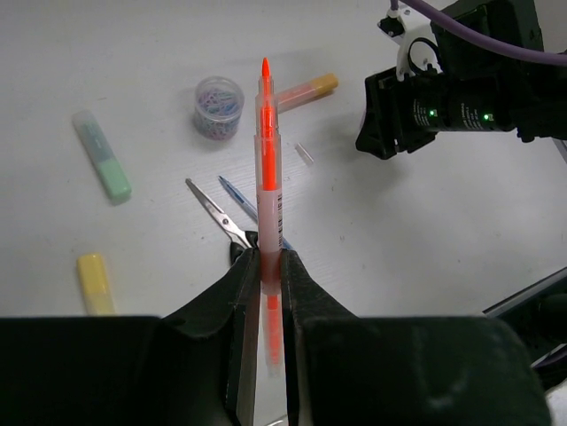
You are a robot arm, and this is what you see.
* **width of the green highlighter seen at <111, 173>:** 1 in.
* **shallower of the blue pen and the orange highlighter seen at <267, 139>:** The orange highlighter.
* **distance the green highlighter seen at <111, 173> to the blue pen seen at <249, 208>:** 6 in.
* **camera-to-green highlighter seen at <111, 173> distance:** 15 in.
